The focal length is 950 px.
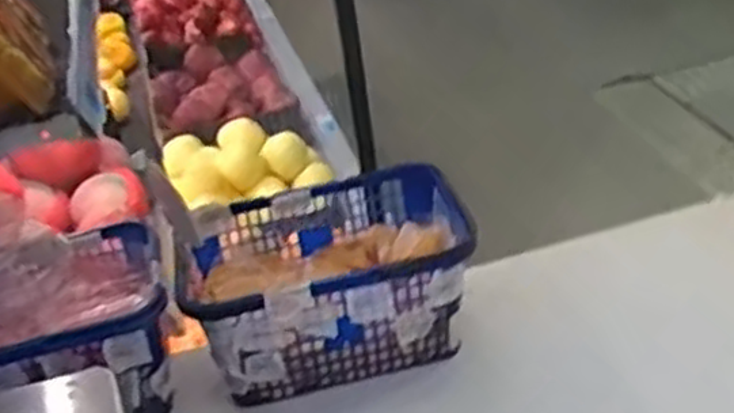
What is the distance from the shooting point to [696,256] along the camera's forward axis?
0.93 m

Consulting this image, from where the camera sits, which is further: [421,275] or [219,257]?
[219,257]

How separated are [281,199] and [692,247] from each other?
0.42 metres

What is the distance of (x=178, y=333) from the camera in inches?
40.99

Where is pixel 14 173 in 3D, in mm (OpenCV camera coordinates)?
(-419, -39, 1139)

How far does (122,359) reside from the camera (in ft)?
2.66

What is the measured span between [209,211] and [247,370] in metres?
0.18

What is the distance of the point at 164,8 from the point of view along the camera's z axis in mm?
2496

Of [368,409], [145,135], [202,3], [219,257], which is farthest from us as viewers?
[202,3]

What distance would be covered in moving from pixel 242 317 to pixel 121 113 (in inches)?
27.42

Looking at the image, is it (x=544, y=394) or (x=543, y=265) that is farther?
(x=543, y=265)

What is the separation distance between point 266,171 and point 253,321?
951 mm

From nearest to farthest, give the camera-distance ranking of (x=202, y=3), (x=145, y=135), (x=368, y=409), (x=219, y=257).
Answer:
(x=368, y=409), (x=219, y=257), (x=145, y=135), (x=202, y=3)

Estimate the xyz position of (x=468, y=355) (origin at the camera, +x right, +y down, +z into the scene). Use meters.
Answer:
(0.097, 0.141, 0.897)

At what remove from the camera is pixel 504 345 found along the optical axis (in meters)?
0.90

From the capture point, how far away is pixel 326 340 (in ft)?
2.76

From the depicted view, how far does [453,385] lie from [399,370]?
0.174 ft

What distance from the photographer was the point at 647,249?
3.071 ft

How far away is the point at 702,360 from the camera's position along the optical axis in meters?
0.83

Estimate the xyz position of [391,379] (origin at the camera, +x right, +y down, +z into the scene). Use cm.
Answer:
(2.3, 16.3, 89.3)

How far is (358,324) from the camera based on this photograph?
0.84 meters

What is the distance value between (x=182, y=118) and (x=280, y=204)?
105.6 cm

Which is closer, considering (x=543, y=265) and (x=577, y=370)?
(x=577, y=370)
